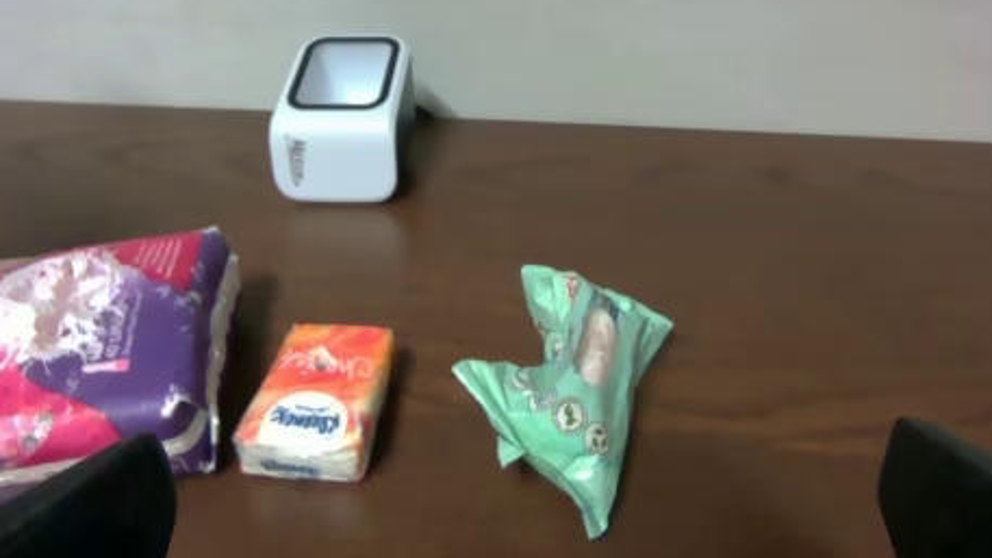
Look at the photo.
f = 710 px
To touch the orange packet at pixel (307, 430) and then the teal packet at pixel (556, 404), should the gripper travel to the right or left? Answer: Right
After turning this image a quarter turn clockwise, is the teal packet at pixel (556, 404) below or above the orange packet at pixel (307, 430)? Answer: Below
